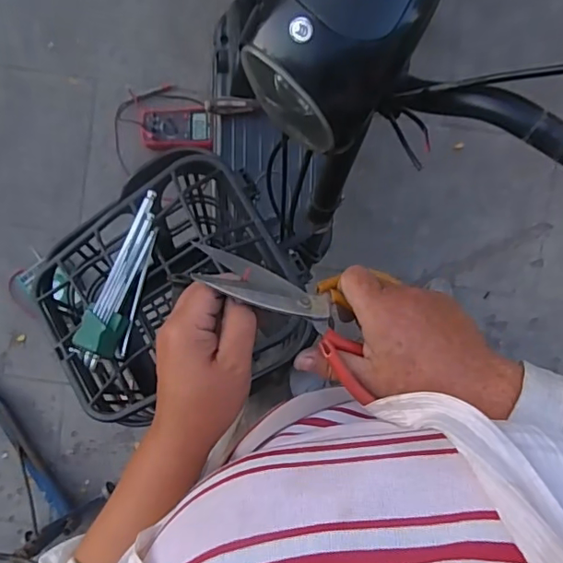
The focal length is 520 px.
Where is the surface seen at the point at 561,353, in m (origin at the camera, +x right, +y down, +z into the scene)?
(0.739, 0.196, 1.340)

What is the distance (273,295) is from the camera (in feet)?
1.178

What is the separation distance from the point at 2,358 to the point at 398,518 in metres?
1.425

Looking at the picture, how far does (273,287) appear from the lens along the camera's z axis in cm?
36.2

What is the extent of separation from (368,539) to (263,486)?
0.054m

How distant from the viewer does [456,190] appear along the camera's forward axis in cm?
141.2

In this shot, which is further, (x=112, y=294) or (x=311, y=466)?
(x=112, y=294)

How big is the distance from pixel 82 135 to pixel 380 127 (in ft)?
2.545

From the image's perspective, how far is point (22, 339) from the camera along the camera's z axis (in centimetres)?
135.7

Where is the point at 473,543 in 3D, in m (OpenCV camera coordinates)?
(0.078, 0.106, 0.194)

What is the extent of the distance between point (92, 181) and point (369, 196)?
73.0 centimetres

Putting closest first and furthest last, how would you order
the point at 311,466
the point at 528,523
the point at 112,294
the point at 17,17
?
the point at 528,523, the point at 311,466, the point at 112,294, the point at 17,17

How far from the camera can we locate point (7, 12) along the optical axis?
1485 millimetres

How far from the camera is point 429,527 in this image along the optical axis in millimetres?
204

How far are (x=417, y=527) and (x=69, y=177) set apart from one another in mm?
1420

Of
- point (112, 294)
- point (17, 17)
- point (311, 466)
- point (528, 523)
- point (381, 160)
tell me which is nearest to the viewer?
point (528, 523)

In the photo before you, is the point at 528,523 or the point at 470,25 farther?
the point at 470,25

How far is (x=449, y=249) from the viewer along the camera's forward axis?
140.9cm

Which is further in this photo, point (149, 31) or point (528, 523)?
point (149, 31)

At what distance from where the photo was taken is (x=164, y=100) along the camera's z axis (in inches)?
55.13

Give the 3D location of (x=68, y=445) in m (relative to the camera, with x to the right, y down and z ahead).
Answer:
(-0.582, 0.454, 1.358)

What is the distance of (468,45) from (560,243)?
56.8 cm

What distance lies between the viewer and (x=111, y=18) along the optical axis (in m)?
1.503
